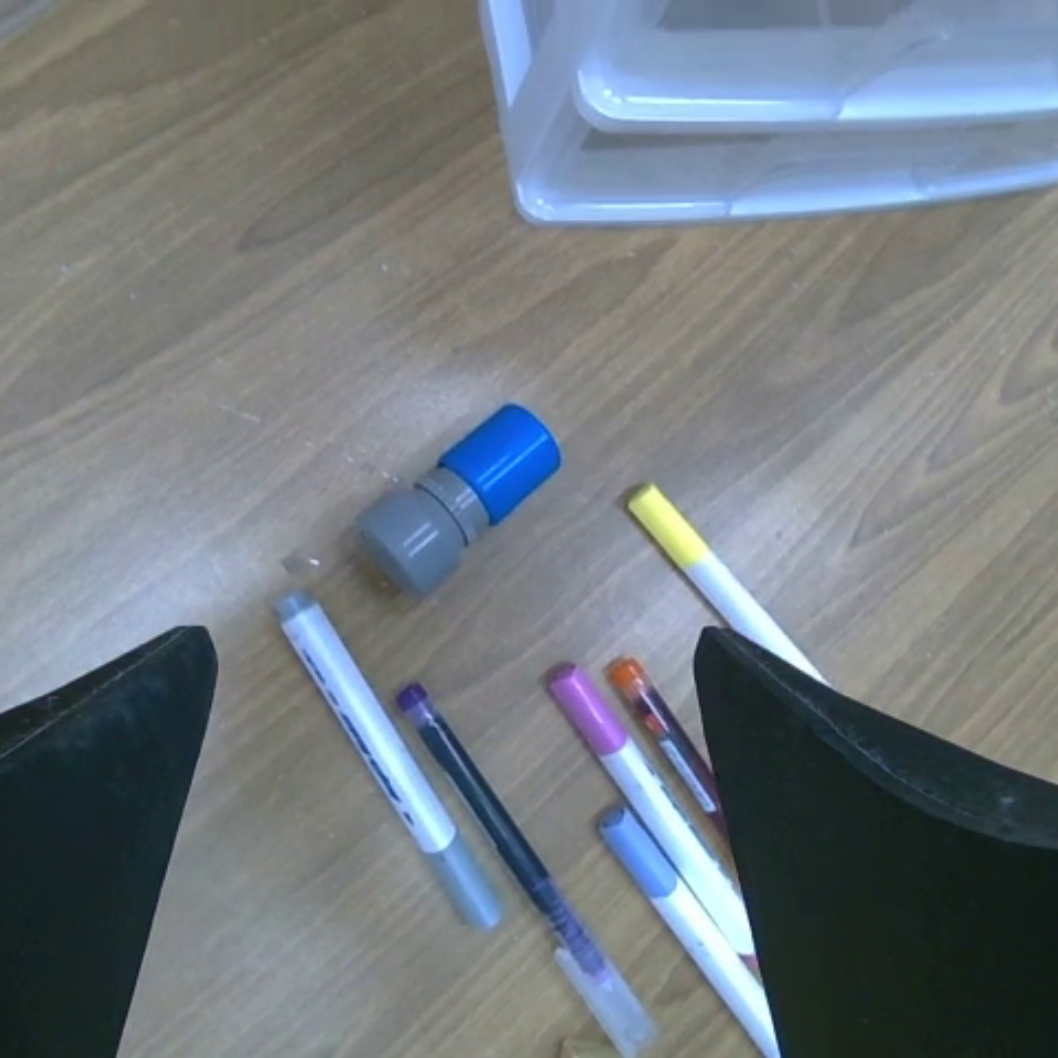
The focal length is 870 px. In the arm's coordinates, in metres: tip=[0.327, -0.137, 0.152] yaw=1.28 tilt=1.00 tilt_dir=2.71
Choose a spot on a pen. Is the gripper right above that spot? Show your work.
Pen: at (309, 629)
Spot straight below the gripper: (378, 644)
Gap right in the image ≈ -0.022 m
Gap up in the image ≈ 0.005 m
Image right, in the arm's axes = (cos(yaw), sin(yaw)) = (cos(1.28), sin(1.28)) = (0.287, 0.958)
Image up, in the arm's axes = (-sin(yaw), cos(yaw)) = (-0.958, 0.287)
Move = gap right × image right + gap up × image up = -0.022 × (0.287, 0.958) + 0.005 × (-0.958, 0.287) = (-0.011, -0.020) m
New position = tip + move = (0.327, -0.137) + (-0.011, -0.020) = (0.316, -0.157) m
Length of the move = √((-0.011)² + (-0.020)²) = 0.023 m
Lined up (within 0.02 m)? 0.023 ≥ 0.02, so no
